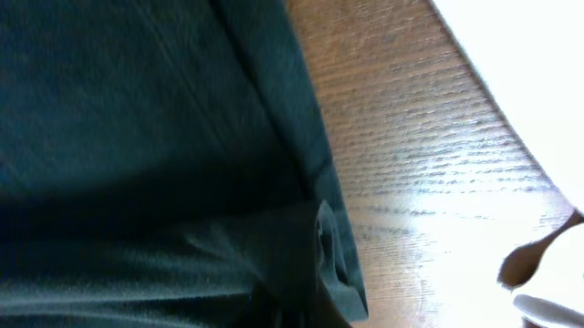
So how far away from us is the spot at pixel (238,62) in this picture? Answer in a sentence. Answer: Its depth is about 10.1 cm.
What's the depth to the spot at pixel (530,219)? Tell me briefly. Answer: Looks like 11.6 cm.
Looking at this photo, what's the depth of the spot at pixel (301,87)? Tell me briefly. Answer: Roughly 10.3 cm.
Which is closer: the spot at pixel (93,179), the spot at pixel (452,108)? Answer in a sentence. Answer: Pretty sure it's the spot at pixel (452,108).
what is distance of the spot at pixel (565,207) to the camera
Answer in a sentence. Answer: I'd estimate 11.1 cm.
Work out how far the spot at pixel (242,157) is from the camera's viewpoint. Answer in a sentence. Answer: It's 11.8 cm away.
